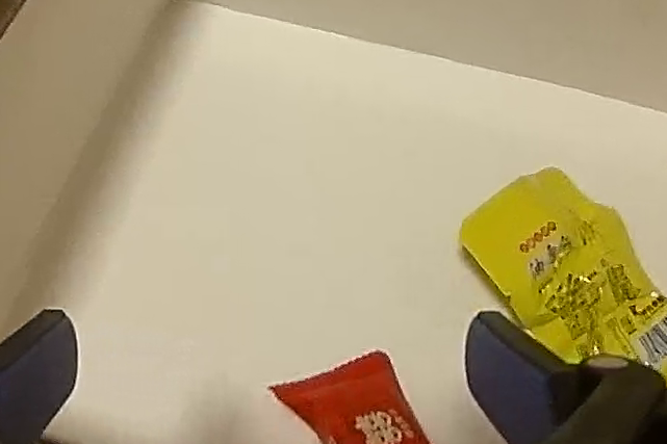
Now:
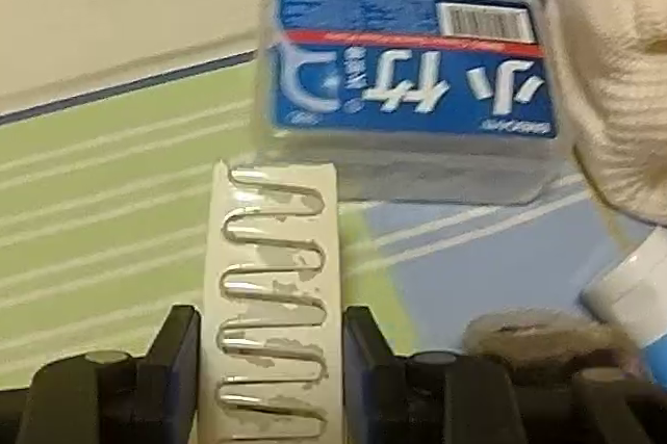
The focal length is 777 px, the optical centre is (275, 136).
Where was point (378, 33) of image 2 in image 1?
out of view
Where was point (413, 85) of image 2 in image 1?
out of view
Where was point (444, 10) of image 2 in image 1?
out of view
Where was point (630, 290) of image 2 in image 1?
out of view
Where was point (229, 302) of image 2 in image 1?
out of view
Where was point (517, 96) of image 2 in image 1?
out of view
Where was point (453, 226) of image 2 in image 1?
out of view
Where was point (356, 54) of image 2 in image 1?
out of view
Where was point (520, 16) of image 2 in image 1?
out of view
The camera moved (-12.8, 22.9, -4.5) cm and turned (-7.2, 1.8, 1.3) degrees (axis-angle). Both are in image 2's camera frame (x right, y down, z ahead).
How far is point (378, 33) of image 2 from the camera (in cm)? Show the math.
Match in image 1: out of view, so can't triangulate
Depth ≈ 20.7 cm
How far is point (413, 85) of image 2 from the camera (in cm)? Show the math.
Match in image 1: out of view, so can't triangulate
Depth ≈ 19.9 cm
